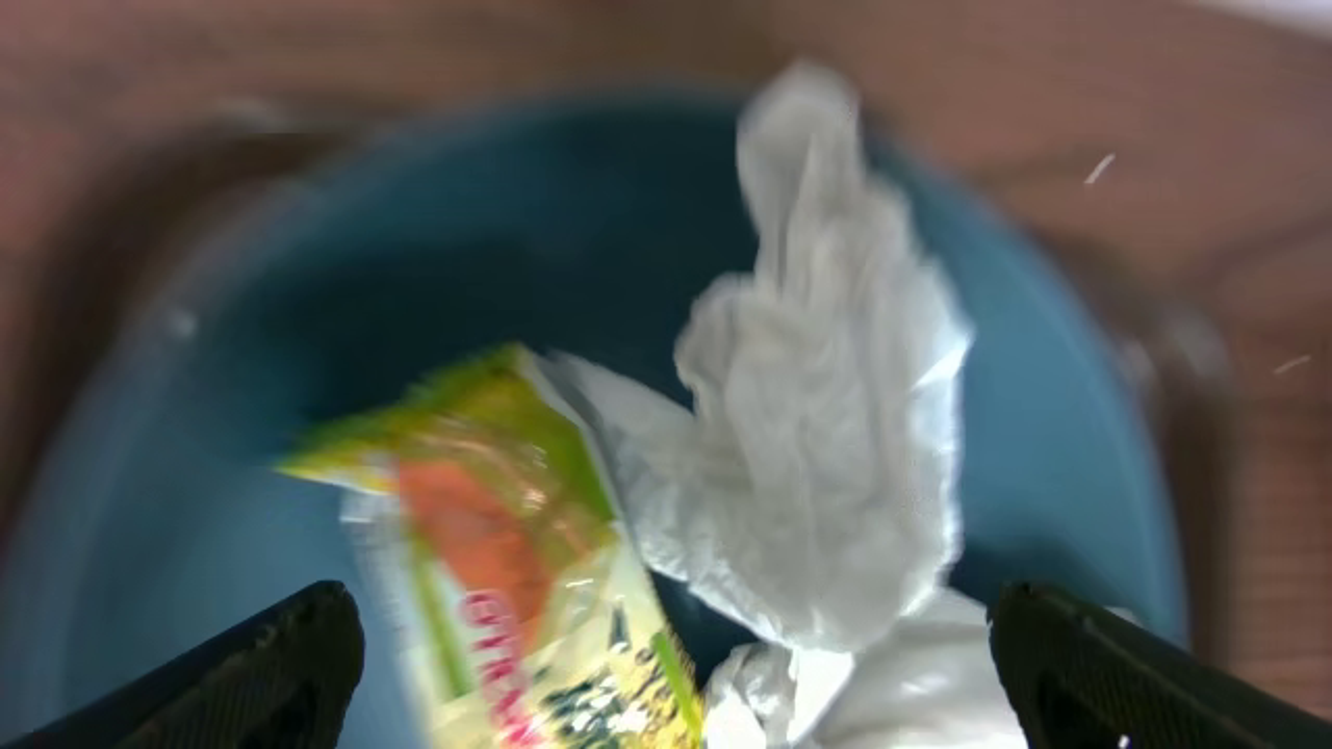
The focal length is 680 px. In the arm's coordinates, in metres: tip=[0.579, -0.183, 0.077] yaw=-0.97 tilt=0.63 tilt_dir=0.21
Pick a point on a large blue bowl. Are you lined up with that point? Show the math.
Large blue bowl: pixel (533, 221)
Spot straight below the gripper: (608, 566)
Offset right in the picture: about -0.015 m
Offset up in the picture: about 0.078 m
Picture right, in the arm's axes = (cos(yaw), sin(yaw)) = (cos(-0.97), sin(-0.97)) = (0.565, -0.825)
Picture up, in the arm's axes = (-sin(yaw), cos(yaw)) = (0.825, 0.565)
Move = offset right * picture right + offset up * picture up = -0.015 * (0.565, -0.825) + 0.078 * (0.825, 0.565) = (0.056, 0.056) m
Target = tip + move = (0.579, -0.183) + (0.056, 0.056) = (0.635, -0.127) m
Distance to move = sqrt(0.056^2 + 0.056^2) = 0.079 m
Lined up (within 0.02 m)? 0.079 >= 0.02, so no
